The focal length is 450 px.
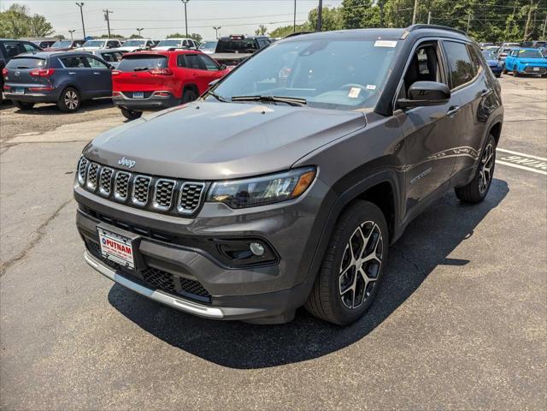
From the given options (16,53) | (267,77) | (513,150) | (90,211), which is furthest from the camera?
(16,53)

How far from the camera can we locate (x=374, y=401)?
230cm

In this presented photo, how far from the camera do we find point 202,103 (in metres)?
3.55

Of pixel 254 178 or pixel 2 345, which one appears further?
pixel 2 345

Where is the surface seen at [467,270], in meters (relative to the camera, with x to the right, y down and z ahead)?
(1.57, 0.52, 3.67)

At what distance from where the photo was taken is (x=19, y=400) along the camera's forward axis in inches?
93.0

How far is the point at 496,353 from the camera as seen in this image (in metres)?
2.66

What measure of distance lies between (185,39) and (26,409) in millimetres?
27213

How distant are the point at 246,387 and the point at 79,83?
12590 mm

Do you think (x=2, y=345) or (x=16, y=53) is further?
(x=16, y=53)

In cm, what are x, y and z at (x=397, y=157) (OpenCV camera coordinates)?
(82, -32, 299)

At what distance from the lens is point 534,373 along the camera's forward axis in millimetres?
2480

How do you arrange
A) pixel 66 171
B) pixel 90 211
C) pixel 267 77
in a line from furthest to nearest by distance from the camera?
pixel 66 171 → pixel 267 77 → pixel 90 211

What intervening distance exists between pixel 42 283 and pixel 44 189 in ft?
8.89

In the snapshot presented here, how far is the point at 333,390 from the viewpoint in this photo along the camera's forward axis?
2.39m

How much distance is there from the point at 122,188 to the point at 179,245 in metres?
0.51

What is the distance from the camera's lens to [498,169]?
6.75m

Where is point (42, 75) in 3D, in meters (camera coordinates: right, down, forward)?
(-6.15, -3.44, 12.02)

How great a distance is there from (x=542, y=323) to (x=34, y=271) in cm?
380

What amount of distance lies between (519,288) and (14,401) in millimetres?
3370

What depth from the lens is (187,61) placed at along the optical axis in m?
11.1

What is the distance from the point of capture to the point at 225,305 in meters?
2.29

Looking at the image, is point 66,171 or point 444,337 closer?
point 444,337
